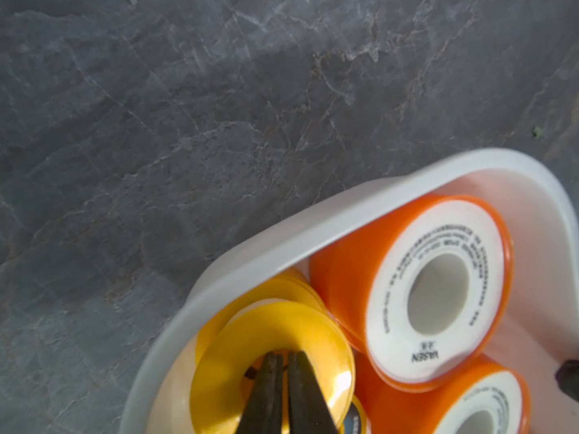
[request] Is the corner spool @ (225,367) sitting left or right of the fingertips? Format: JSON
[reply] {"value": "left"}
